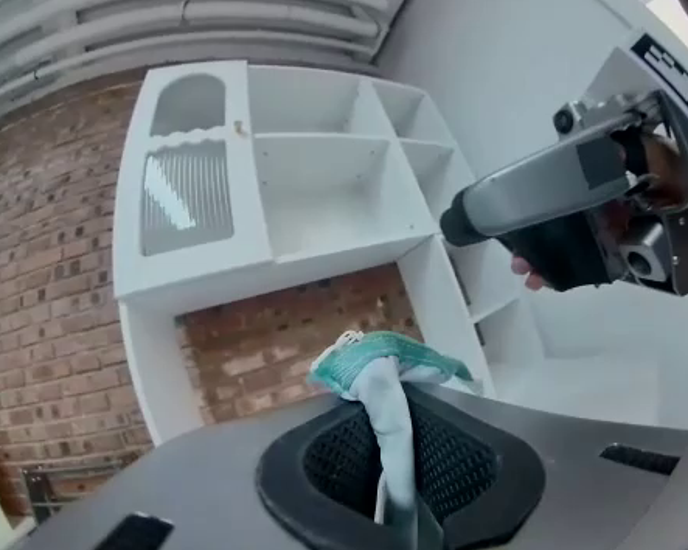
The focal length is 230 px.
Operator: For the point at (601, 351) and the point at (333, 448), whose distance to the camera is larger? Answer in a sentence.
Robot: Comparing the point at (333, 448) and the point at (601, 351), the more distant object is the point at (601, 351).
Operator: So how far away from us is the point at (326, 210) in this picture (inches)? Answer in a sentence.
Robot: The z-distance from the camera to the point at (326, 210) is 30.7 in.
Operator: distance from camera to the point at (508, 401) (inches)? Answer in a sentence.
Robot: The image puts the point at (508, 401) at a depth of 19.2 in.
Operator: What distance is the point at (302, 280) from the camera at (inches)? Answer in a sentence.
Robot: The point at (302, 280) has a depth from the camera of 25.8 in.
